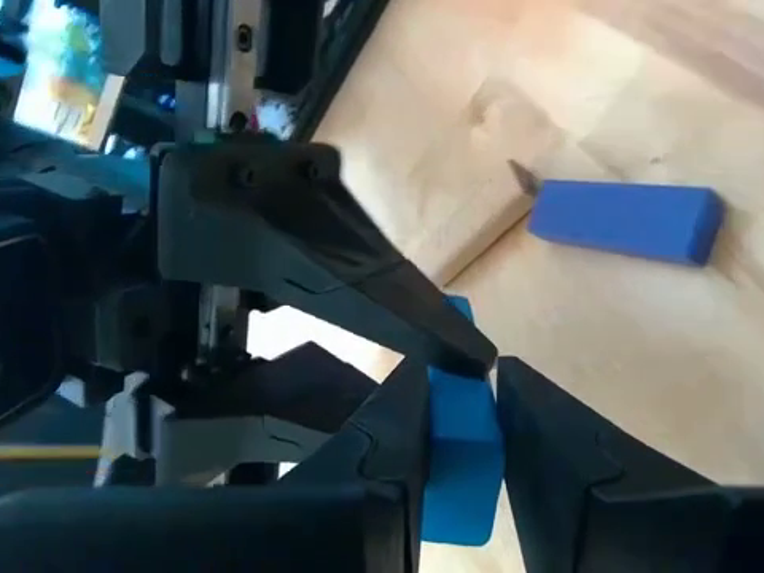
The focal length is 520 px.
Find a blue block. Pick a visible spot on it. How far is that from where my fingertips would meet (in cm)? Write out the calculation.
Where the fingertips would meet: pixel (469, 382), depth ≈ 11.0 cm
Blue block: pixel (651, 222), depth ≈ 18.5 cm
Ahead = object depth - fingertip depth = 18.5 - 11.0 = 7.5 cm
Right of the fingertips ≈ 7.3 cm
Down from the fingertips ≈ -4.4 cm
Distance = √(ahead² + right² + down²) = √(7.5² + 7.3² + (-4.4)²) = 11.4 cm
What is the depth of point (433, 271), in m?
0.30
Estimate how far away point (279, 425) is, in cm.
13.3
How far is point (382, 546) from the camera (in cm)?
3.8
